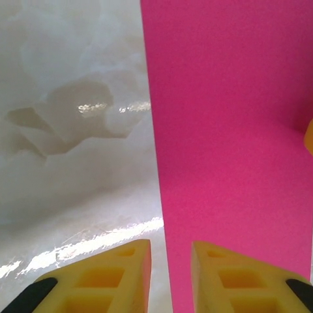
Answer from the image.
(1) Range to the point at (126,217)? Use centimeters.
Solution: Approximately 12.5cm.
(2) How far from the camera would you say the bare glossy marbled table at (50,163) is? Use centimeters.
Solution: Approximately 10.7cm.
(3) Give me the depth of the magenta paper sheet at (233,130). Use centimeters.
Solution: Approximately 14.1cm.
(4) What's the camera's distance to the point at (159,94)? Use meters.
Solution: Approximately 0.120m.
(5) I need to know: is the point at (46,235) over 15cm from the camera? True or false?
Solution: False.
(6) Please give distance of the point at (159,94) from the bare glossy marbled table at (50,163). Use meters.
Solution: Approximately 0.057m.
